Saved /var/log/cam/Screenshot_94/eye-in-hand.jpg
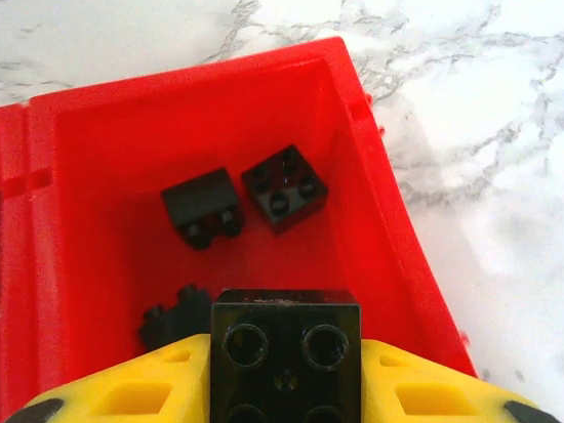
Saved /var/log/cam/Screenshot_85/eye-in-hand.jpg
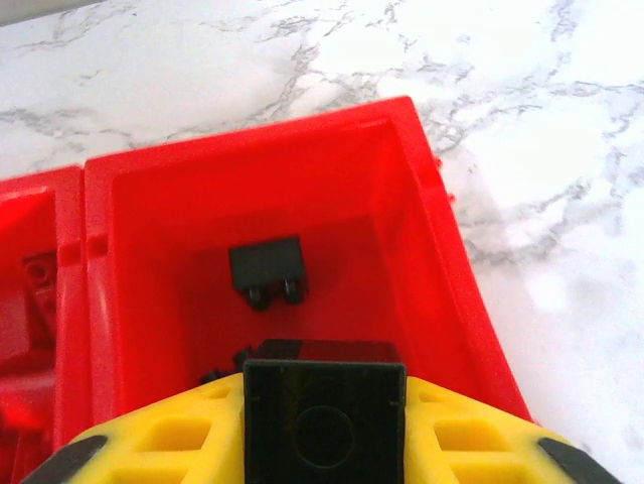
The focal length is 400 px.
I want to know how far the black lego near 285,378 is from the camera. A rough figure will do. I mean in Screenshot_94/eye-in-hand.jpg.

8 cm

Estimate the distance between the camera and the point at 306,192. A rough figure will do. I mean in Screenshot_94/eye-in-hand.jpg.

19 cm

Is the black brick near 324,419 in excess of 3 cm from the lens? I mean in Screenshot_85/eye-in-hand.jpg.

yes

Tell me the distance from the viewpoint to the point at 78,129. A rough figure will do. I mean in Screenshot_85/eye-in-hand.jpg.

24 cm

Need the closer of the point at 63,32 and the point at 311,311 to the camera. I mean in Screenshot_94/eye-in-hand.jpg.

the point at 311,311

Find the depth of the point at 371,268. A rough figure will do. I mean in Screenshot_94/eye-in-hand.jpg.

16 cm

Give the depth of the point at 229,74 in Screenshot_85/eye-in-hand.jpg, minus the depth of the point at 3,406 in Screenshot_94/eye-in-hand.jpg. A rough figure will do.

14 cm

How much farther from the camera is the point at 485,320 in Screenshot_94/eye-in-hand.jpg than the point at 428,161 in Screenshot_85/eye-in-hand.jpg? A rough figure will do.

6 cm

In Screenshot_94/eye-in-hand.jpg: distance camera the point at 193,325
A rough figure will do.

17 cm

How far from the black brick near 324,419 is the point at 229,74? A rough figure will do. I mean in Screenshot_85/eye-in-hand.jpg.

23 cm

